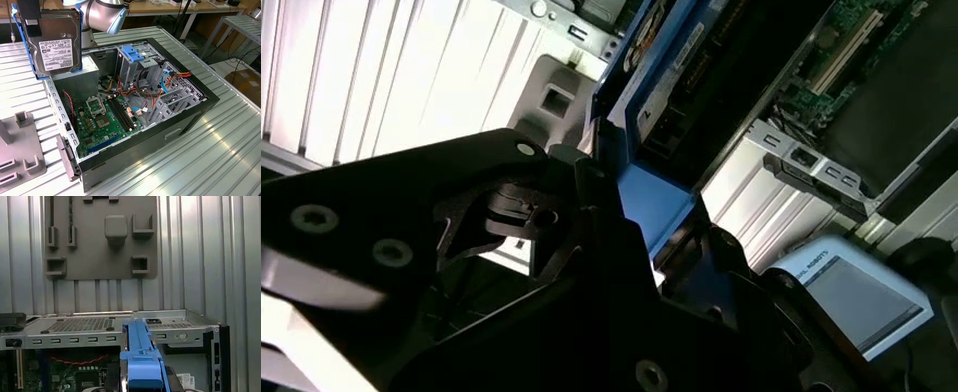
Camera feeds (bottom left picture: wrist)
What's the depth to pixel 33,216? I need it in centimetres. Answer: roughly 44.6 centimetres
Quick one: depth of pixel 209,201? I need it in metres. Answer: roughly 0.460 metres
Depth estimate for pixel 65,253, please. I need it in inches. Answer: roughly 17.5 inches
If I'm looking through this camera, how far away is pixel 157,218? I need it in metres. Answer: roughly 0.460 metres
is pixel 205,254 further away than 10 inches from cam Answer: yes
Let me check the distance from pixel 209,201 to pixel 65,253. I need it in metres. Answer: roughly 0.286 metres
